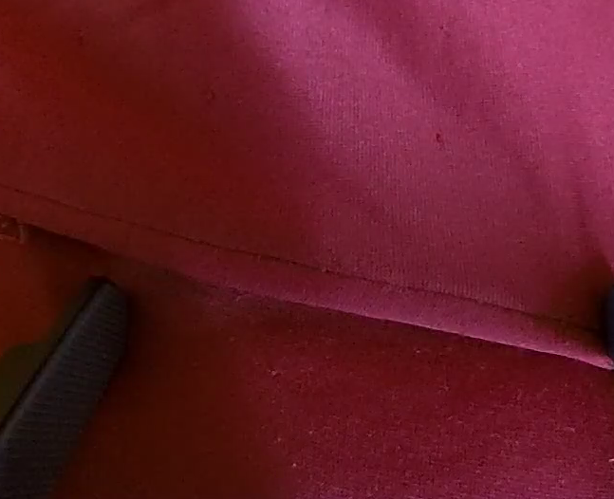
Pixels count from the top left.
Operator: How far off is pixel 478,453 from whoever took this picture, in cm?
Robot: ~9.1 centimetres
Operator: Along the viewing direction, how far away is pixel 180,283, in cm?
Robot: ~11.3 centimetres
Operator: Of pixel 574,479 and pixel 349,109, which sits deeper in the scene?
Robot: pixel 349,109
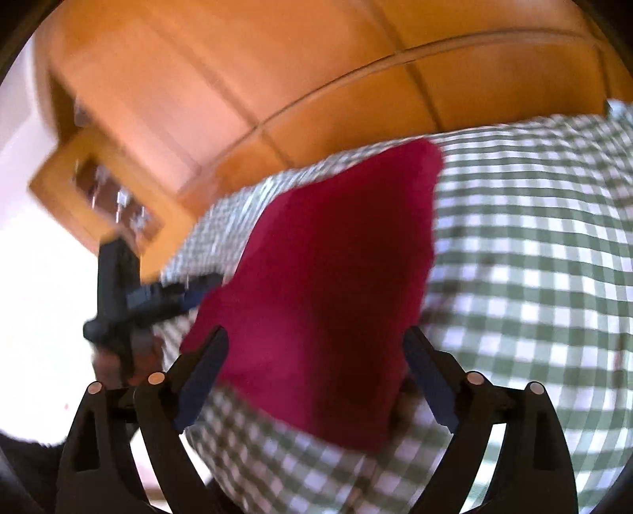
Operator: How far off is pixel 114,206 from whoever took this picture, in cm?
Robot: ~211.5 centimetres
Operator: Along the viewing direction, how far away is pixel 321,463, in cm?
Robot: ~14.5 centimetres
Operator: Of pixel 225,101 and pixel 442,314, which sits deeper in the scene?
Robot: pixel 225,101
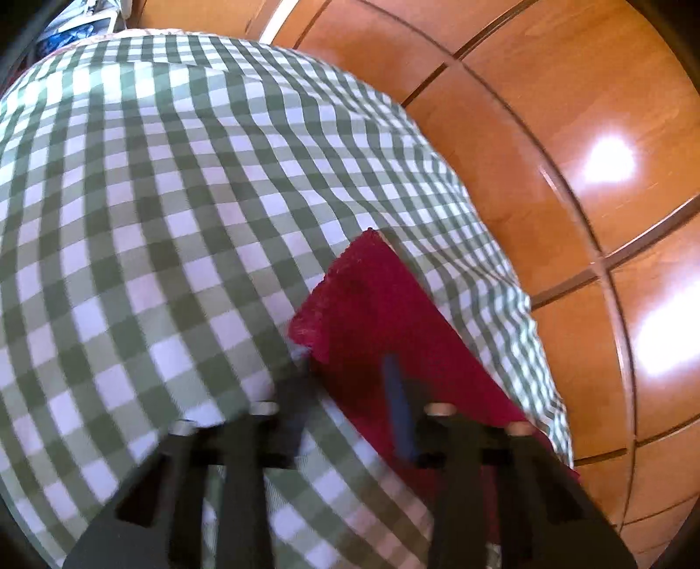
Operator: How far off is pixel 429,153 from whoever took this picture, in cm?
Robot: ~28.1 centimetres
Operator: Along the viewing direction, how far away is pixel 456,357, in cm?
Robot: ~16.7 centimetres
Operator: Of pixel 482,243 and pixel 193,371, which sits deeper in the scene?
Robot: pixel 482,243
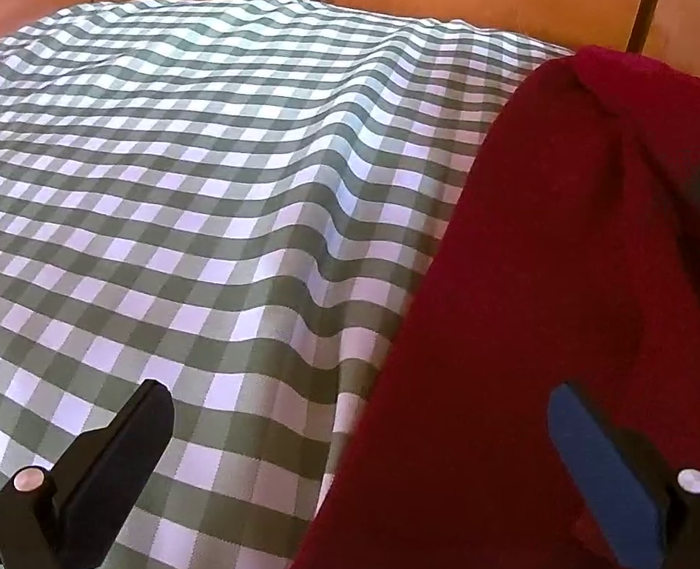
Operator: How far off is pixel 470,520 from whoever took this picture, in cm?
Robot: ~12.4 centimetres
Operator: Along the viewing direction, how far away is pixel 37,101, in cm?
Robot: ~32.0 centimetres
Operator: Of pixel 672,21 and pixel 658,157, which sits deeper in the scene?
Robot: pixel 672,21
